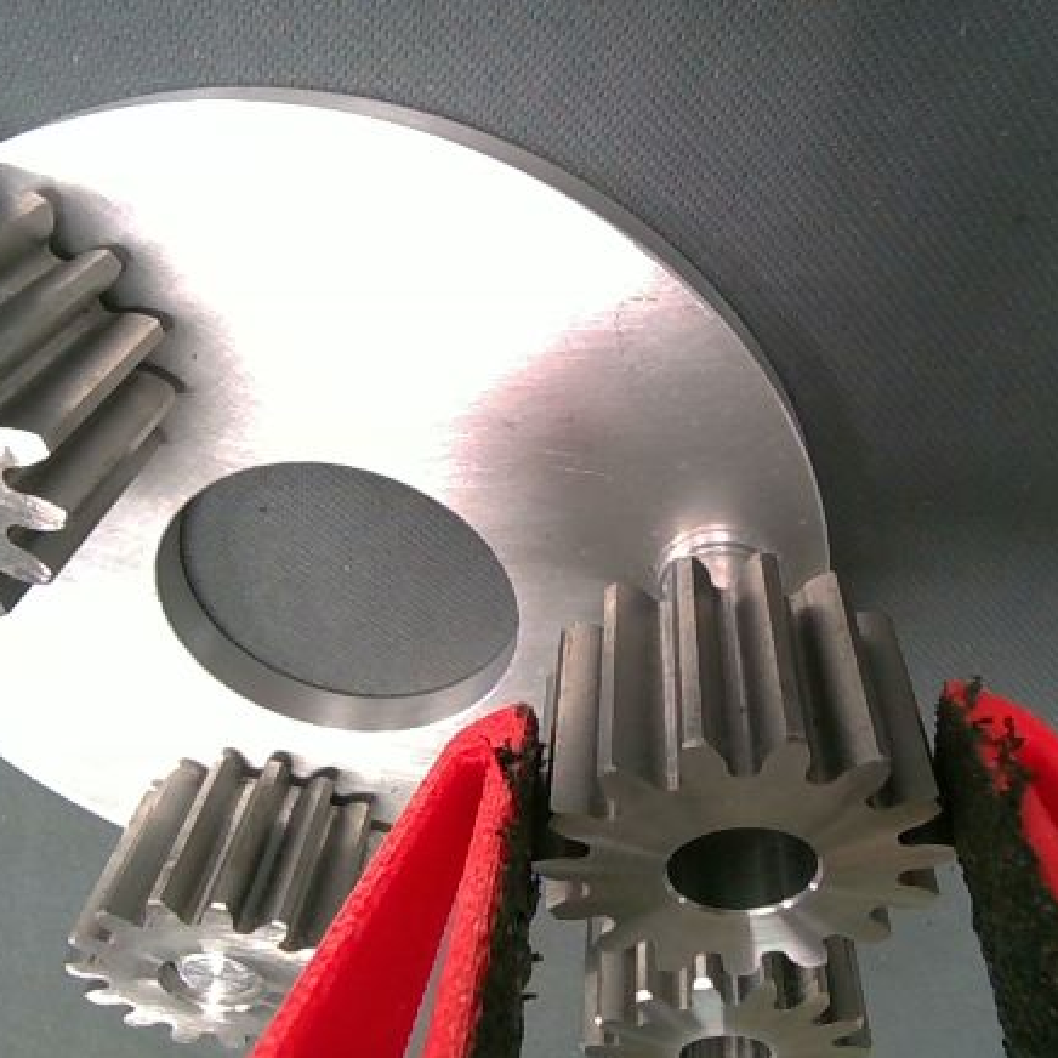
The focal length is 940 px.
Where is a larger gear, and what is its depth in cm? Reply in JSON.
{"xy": [743, 777], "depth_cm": 8.1}
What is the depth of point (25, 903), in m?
0.185
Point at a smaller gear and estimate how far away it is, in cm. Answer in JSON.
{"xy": [700, 1017], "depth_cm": 13.5}
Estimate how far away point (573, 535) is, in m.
0.124
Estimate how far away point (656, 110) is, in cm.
10.0
